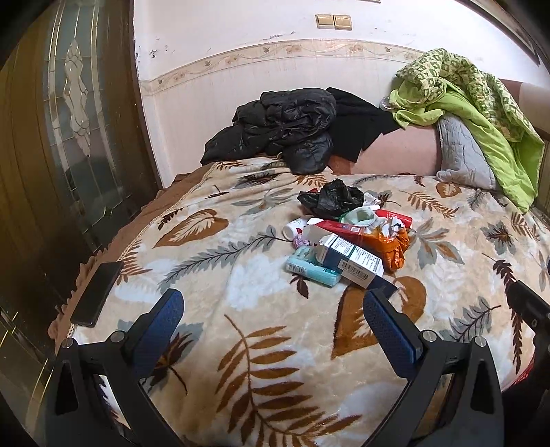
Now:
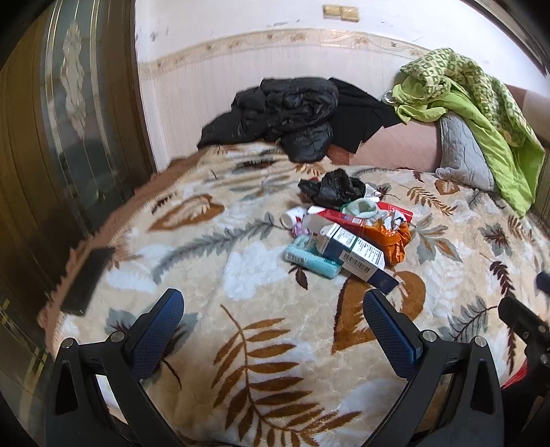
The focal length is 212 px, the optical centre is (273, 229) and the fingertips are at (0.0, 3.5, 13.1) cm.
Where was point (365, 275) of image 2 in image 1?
[364, 282]
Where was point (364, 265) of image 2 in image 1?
[363, 273]
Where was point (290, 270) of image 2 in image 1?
[291, 280]
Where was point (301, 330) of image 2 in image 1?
[302, 338]
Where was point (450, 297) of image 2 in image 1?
[451, 300]
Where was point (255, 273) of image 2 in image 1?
[257, 284]
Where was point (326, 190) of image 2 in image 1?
[324, 201]
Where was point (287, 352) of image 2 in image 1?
[288, 359]
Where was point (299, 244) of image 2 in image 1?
[299, 255]
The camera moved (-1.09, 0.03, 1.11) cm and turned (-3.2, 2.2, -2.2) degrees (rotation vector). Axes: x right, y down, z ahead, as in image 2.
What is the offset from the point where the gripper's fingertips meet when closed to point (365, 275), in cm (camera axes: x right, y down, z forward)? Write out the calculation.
Match in image 1: (364, 282)
Lens distortion: small
With the camera's turn undone = (364, 282) rotated by (3.2, -2.2, 2.2) degrees = (352, 272)
Parallax in x = 352 - 365 = -13 px
Pixels from centre = 352 - 273 = 79 px
Depth = (focal length * move right - pixels from centre * move ahead) / parallax = (212 * (-1.09) - 79 * 1.11) / (-13) = (-231.08 - 87.69) / (-13) = -318.77 / (-13) = 24.5 cm
Right of the camera: about 11.6 cm
Down from the camera: about 5.8 cm
Offset = (right, down, depth) - fingertips = (11.6, 5.8, 24.5) - (0.0, 3.5, 13.1) = (11.6, 2.3, 11.4) cm
Between the fingers? no
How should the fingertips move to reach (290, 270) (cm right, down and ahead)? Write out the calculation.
Match in image 1: (291, 280)
Lens distortion: small
With the camera's turn undone = (291, 280) rotated by (3.2, -2.2, 2.2) degrees = (281, 268)
Parallax in x = 281 - 290 = -9 px, too small to triangulate
Depth by eye: about 27.8 cm
Right of the camera = (x - centre x) * depth / focal length = (290 - 273) * 27.8 / 212 = 2.2 cm
Down from the camera = (y - centre y) * depth / focal length = (270 - 229) * 27.8 / 212 = 5.4 cm
Offset = (right, down, depth) - fingertips = (2.2, 5.4, 27.8) - (0.0, 3.5, 13.1) = (2.2, 1.9, 14.7) cm
Between the fingers? no
